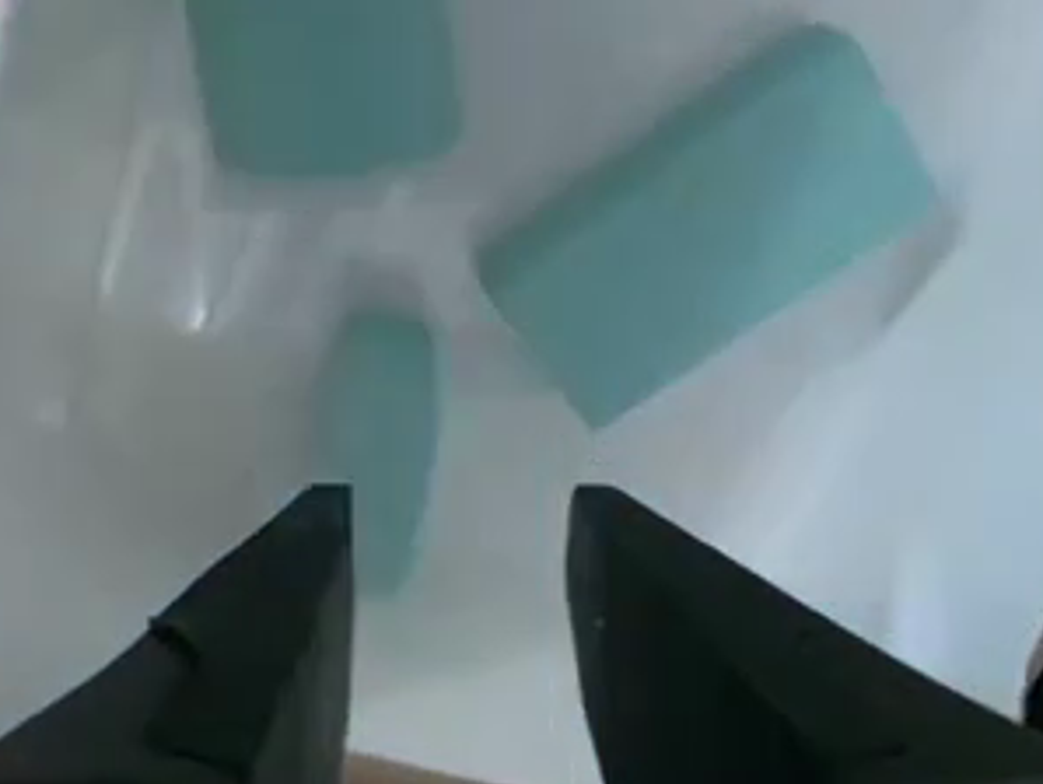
How long is the teal block at pixel <775, 180> at its longest point? Report lengths in centimetres.
Answer:
About 6 centimetres
Depth estimate for the teal block at pixel <775, 180>, please. Report lengths in centimetres.
Answer:
About 17 centimetres
Check whether the width of the teal block at pixel <775, 180> is under 2 centimetres.
Answer:
No
